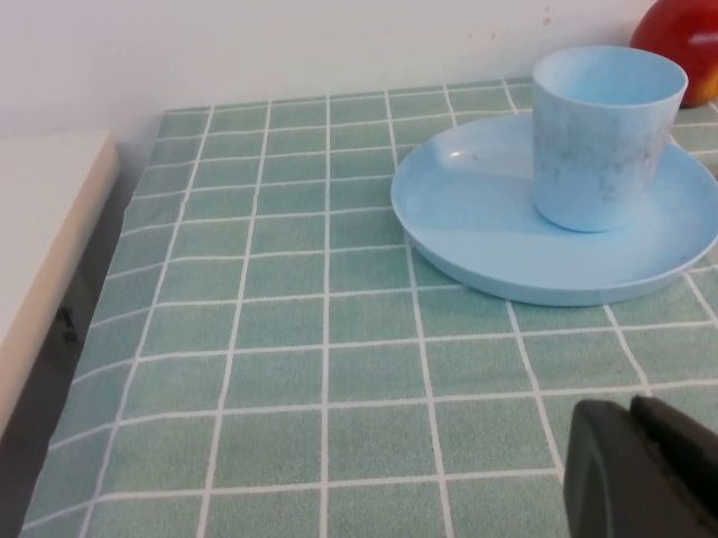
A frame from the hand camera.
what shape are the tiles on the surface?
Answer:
roughly square
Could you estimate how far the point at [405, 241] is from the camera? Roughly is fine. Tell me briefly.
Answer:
Depth: 13 inches.
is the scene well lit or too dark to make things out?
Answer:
well lit
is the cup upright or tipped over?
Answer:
upright
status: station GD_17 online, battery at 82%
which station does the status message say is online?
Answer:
GD_17
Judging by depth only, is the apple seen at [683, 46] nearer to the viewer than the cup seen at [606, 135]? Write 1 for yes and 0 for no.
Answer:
0
